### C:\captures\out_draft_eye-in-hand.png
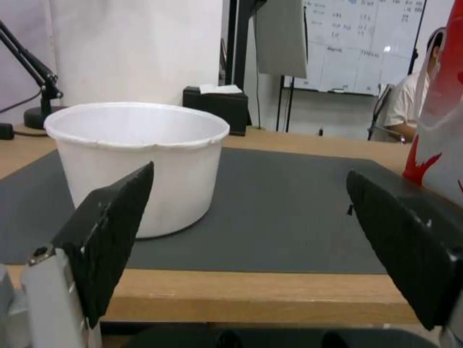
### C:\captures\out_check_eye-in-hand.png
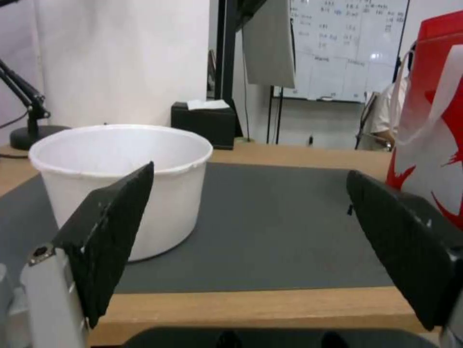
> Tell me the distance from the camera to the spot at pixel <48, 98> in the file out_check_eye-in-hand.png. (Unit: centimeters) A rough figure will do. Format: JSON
{"result_cm": 77}
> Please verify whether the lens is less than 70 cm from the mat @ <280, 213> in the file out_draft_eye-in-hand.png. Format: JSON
{"result": true}
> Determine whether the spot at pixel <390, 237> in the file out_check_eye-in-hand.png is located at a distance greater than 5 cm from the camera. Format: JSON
{"result": true}
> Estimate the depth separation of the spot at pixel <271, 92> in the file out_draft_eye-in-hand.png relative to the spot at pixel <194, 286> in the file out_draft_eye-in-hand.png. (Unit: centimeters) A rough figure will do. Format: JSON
{"result_cm": 272}
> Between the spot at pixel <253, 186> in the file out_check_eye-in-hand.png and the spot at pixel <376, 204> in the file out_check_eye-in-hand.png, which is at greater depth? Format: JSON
{"result": "spot at pixel <253, 186> in the file out_check_eye-in-hand.png"}
